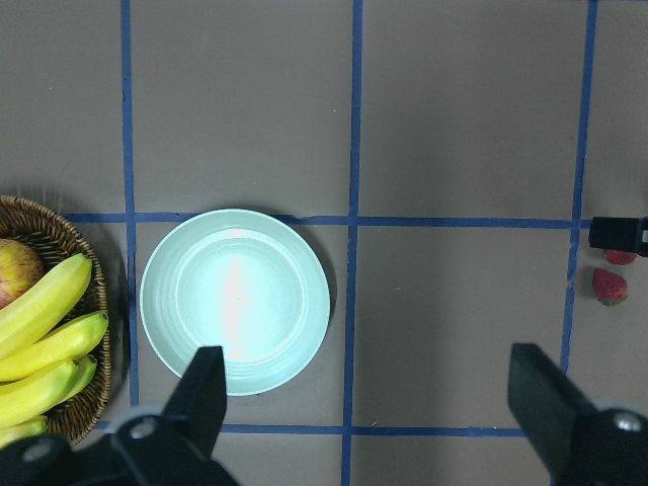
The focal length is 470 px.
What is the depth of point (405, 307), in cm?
51.9
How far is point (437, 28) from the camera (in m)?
0.488
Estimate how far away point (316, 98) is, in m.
0.496
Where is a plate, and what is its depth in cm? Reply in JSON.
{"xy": [233, 280], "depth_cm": 51.1}
